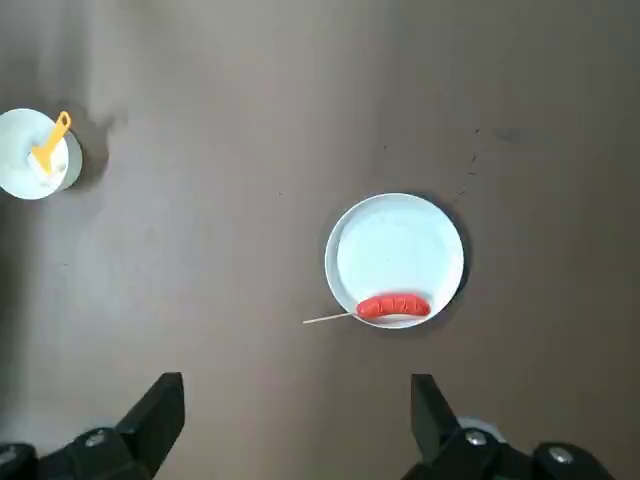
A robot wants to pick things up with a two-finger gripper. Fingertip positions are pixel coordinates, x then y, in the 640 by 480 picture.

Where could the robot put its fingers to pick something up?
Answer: [[397, 282], [407, 333]]

